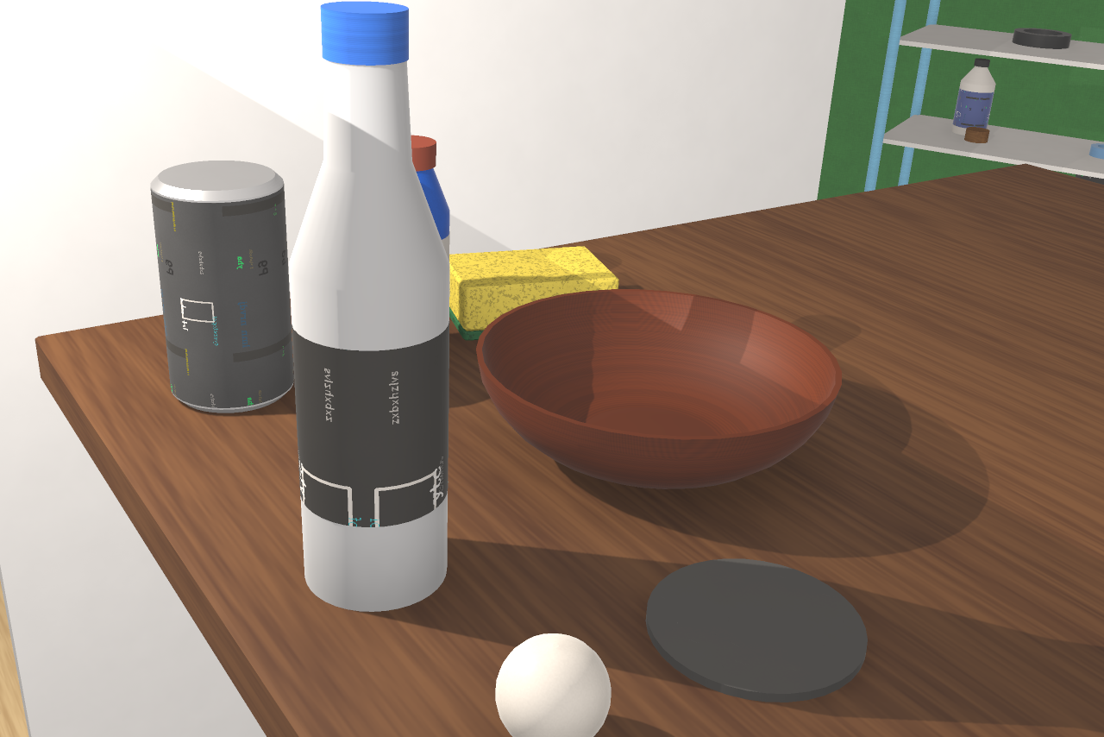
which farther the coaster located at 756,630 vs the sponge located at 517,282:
The sponge.
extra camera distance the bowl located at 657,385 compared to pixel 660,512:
107 mm.
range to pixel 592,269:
749 mm.
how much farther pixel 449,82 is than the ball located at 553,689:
739 mm.
